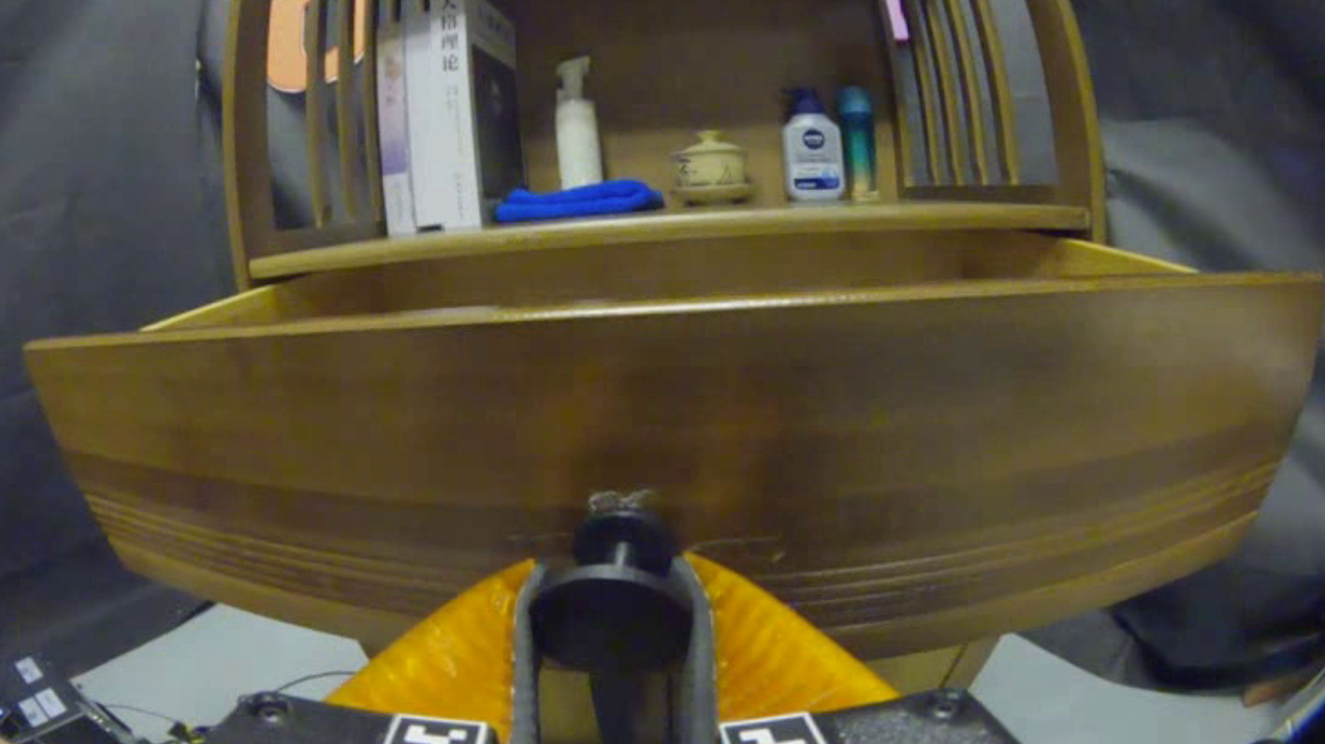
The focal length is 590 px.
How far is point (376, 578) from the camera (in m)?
0.16
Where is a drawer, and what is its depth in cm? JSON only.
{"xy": [939, 420], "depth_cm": 13.1}
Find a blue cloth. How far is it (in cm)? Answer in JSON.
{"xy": [615, 197], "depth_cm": 48.8}
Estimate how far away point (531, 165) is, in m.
0.63
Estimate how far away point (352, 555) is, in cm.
15.8
